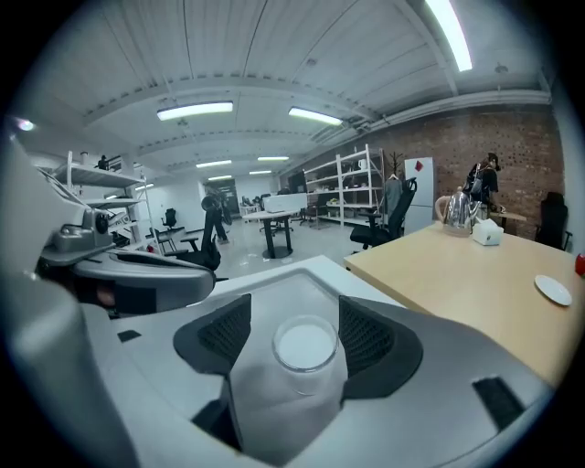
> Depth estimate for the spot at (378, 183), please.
298.7 centimetres
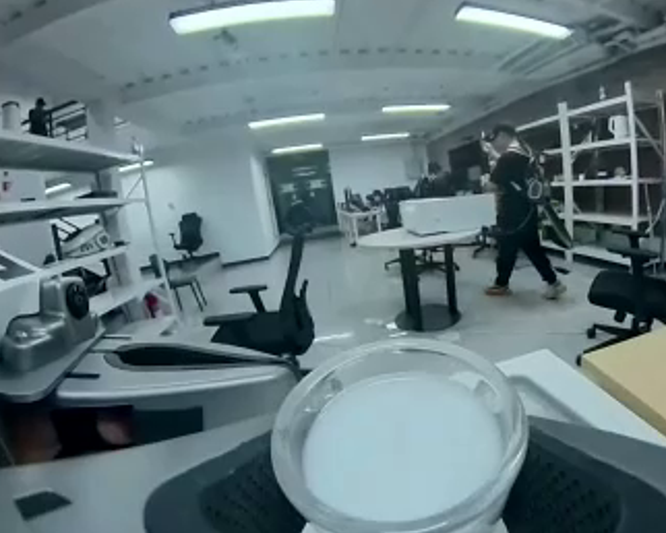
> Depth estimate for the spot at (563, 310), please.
204.7 centimetres
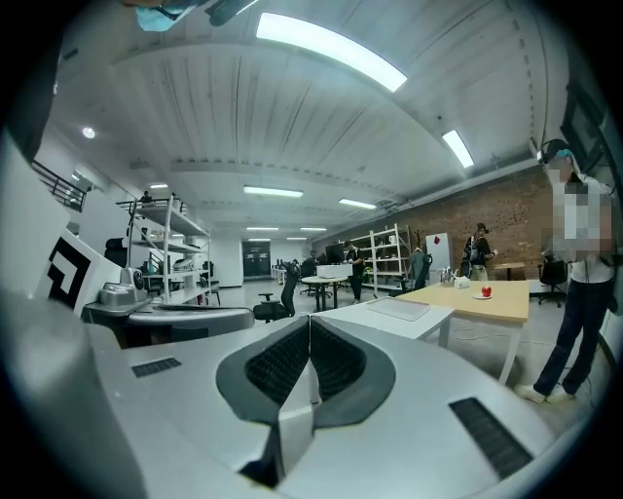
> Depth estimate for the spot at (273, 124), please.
153.8 centimetres
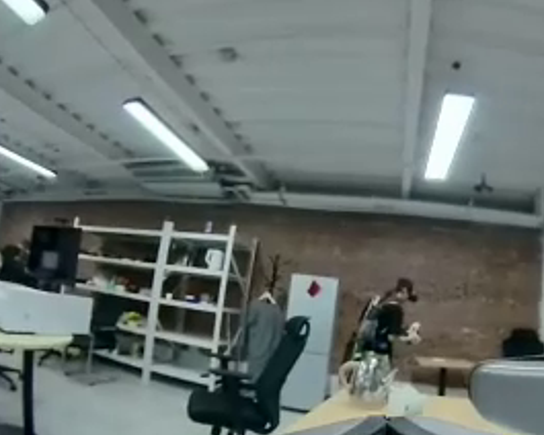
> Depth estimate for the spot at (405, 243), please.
361.2 centimetres
